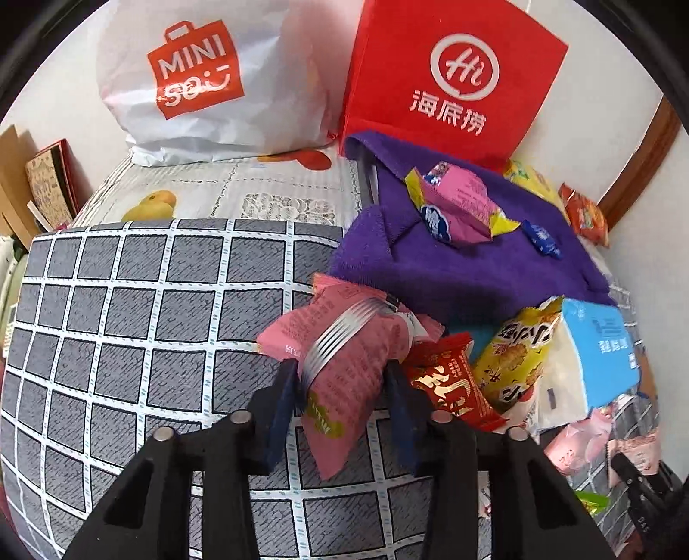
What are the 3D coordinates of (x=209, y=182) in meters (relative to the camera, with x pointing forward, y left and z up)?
(0.214, 0.124, 0.111)

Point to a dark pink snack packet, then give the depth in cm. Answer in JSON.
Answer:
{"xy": [348, 347], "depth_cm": 10.6}

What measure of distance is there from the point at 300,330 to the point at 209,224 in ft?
0.36

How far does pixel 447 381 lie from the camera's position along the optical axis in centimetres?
12.3

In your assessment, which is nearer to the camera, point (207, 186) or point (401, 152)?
point (207, 186)

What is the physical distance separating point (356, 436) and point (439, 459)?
1.79 inches

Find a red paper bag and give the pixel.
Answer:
(452,73)

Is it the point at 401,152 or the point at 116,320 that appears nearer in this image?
the point at 116,320

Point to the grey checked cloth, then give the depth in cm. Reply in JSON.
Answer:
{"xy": [129, 323], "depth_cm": 12.6}

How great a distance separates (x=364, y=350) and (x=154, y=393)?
0.377ft

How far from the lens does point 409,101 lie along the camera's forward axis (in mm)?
225

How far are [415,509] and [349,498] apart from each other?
0.123ft

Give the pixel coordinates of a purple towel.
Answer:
(452, 267)

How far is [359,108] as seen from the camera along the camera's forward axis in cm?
23.6

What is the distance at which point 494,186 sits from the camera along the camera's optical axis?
11.21 inches

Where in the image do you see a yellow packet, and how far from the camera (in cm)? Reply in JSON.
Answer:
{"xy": [517, 349], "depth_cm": 12.5}

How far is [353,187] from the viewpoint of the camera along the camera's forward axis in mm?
245

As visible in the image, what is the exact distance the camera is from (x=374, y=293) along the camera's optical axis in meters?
0.13

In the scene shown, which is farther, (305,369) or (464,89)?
(464,89)

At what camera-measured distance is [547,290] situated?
218 millimetres

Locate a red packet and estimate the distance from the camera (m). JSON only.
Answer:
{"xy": [448, 384], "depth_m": 0.122}

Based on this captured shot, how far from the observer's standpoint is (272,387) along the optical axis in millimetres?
93

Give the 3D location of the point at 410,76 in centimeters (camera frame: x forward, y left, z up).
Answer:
(19.8, -7.5, 23.4)
